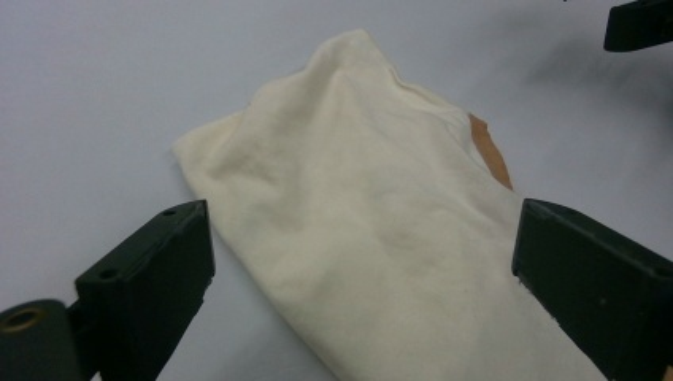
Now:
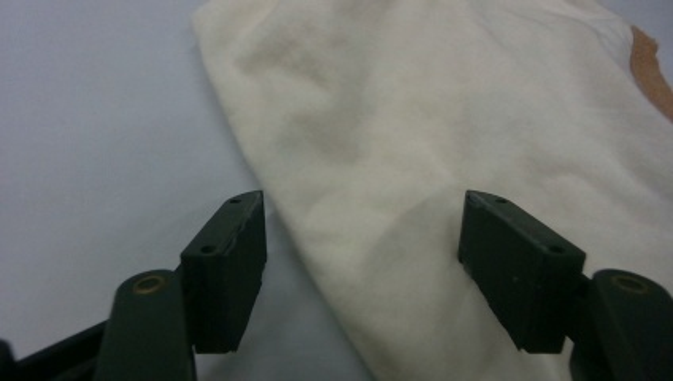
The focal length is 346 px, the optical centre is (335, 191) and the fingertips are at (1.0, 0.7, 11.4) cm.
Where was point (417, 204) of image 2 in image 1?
[347, 248]
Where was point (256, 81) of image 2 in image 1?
[224, 184]
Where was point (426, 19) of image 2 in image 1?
[336, 124]
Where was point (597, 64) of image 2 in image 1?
[446, 142]
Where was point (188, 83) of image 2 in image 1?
[172, 190]
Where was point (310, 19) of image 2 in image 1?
[257, 141]
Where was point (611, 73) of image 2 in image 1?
[453, 148]
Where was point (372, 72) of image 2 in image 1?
[304, 167]
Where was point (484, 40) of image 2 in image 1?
[375, 135]
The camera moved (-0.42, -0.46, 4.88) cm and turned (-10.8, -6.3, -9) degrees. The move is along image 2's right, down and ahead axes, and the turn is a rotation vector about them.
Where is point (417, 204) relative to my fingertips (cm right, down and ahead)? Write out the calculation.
In image 1: (347, 248)
Lens distortion: small
Corrected for the turn = (347, 248) rotated by (10.8, 6.3, 9) degrees = (381, 187)
Parallax in x = 381 - 417 = -36 px
Pixels from centre = 381 - 335 = 46 px
Depth = (focal length * move right - pixels from centre * move ahead) / parallax = (346 * (-0.42) - 46 * 4.88) / (-36) = (-145.32 - 224.48) / (-36) = -369.8 / (-36) = 10.3 cm
Right of the camera = (x - centre x) * depth / focal length = (417 - 335) * 10.3 / 346 = 2.4 cm
Down from the camera = (y - centre y) * depth / focal length = (204 - 191) * 10.3 / 346 = 0.4 cm
Offset = (right, down, depth) - fingertips = (2.4, 0.4, 10.3) - (1.0, 0.7, 11.4) = (1.4, -0.3, -1.1) cm
Between the fingers? yes
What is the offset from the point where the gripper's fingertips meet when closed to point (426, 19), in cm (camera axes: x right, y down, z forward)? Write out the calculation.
In image 1: (336, 124)
Lens distortion: small
Corrected for the turn = (336, 124) rotated by (10.8, 6.3, 9) degrees = (392, 56)
Parallax in y = 56 - 19 = 37 px
Pixels from centre = 56 - 191 = -135 px
Depth = (focal length * move down - pixels from centre * move ahead) / parallax = (346 * (-0.46) - (-135) * 4.88) / 37 = (-159.16 - (-658.8)) / 37 = 499.64 / 37 = 13.5 cm
Right of the camera = (x - centre x) * depth / focal length = (426 - 335) * 13.5 / 346 = 3.6 cm
Down from the camera = (y - centre y) * depth / focal length = (19 - 191) * 13.5 / 346 = -6.7 cm
Offset = (right, down, depth) - fingertips = (3.6, -6.7, 13.5) - (1.0, 0.7, 11.4) = (2.6, -7.4, 2.1) cm
Between the fingers? no
